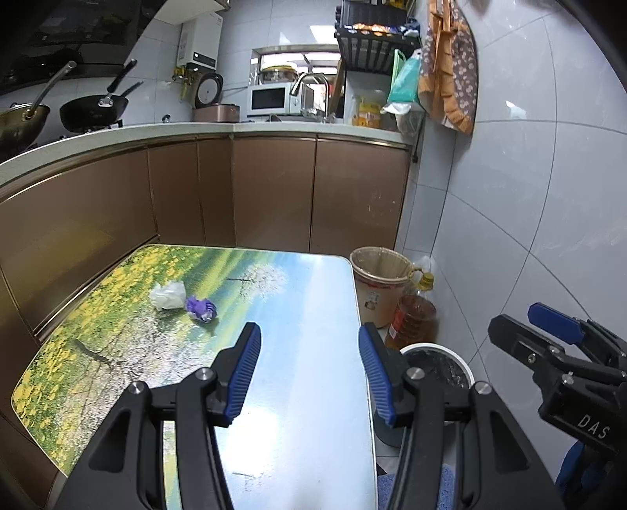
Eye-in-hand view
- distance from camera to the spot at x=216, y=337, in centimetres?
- Somewhere near 33.4 cm.
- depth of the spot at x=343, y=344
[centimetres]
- Maybe 34.2 cm.
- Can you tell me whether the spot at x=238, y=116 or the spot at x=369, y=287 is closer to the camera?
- The spot at x=369, y=287 is nearer the lens.
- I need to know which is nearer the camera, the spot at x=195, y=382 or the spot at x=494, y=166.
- The spot at x=195, y=382 sits closer.
